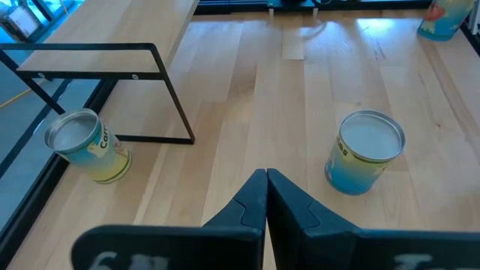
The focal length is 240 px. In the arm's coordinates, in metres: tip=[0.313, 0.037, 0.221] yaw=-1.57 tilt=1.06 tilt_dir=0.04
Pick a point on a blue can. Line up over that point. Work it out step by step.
Blue can: at (366, 152)
Where the gripper would land: below the picture
Offset right in the picture ~ 0.114 m
Offset up in the picture ~ 0.098 m
Picture right, in the arm's axes = (cos(yaw), sin(yaw)) = (cos(-1.57), sin(-1.57)) = (0.001, -1.000)
Picture up, in the arm's axes = (-sin(yaw), cos(yaw)) = (1.000, 0.001)
Move = offset right * picture right + offset up * picture up = 0.114 * (0.001, -1.000) + 0.098 * (1.000, 0.001) = (0.098, -0.114) m
Target = tip + move = (0.313, 0.037) + (0.098, -0.114) = (0.411, -0.077) m
Length of the move = sqrt(0.098**2 + (-0.114)**2) = 0.150 m
Lined up before the move (within 0.02 m)? 0.150 >= 0.02, so no
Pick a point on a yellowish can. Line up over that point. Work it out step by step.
Yellowish can: at (85, 146)
Where the gripper would land: below the picture
Offset right in the picture ~ -0.214 m
Offset up in the picture ~ 0.130 m
Picture right, in the arm's axes = (cos(yaw), sin(yaw)) = (cos(-1.57), sin(-1.57)) = (0.001, -1.000)
Picture up, in the arm's axes = (-sin(yaw), cos(yaw)) = (1.000, 0.001)
Move = offset right * picture right + offset up * picture up = -0.214 * (0.001, -1.000) + 0.130 * (1.000, 0.001) = (0.130, 0.214) m
Target = tip + move = (0.313, 0.037) + (0.130, 0.214) = (0.443, 0.251) m
Length of the move = sqrt(0.130**2 + 0.214**2) = 0.250 m
Lined up before the move (within 0.02 m)? 0.250 >= 0.02, so no
